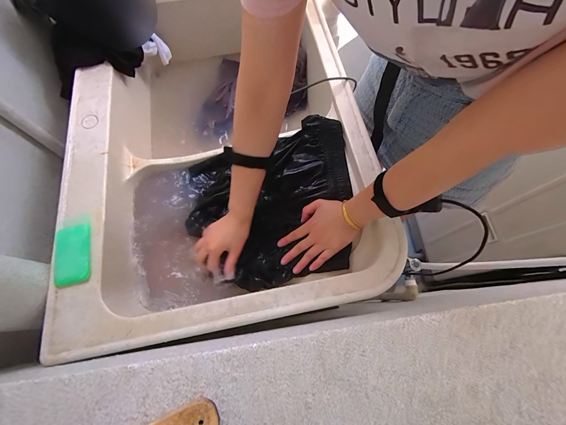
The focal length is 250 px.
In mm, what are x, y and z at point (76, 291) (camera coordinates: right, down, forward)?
(-329, 125, 405)

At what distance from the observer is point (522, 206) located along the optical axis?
628mm

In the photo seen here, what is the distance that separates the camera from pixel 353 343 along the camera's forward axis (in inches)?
10.47

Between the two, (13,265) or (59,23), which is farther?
(59,23)

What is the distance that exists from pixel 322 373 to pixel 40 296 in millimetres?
442

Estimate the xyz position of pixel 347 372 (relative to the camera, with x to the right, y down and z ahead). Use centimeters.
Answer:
(6.5, 16.1, 25.6)

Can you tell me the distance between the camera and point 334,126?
0.52 m

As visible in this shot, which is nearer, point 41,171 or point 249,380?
point 249,380

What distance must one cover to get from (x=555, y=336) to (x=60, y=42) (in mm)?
1023

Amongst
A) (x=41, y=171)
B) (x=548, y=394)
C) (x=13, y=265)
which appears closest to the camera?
(x=548, y=394)

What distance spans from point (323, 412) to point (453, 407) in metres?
0.12

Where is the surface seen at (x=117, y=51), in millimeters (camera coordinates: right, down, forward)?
(-368, -358, 567)

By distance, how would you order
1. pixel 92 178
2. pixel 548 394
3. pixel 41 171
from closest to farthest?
1. pixel 548 394
2. pixel 92 178
3. pixel 41 171

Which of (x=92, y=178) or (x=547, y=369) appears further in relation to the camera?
(x=92, y=178)

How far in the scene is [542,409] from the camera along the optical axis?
0.24 m

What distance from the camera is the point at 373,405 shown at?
0.24 meters

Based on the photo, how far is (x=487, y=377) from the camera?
0.25 m

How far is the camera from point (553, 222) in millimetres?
560

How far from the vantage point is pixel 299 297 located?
0.41 m

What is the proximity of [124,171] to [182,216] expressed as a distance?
0.507 ft

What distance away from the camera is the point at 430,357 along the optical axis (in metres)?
0.26

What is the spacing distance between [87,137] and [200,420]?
547 mm

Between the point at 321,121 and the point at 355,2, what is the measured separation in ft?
1.00
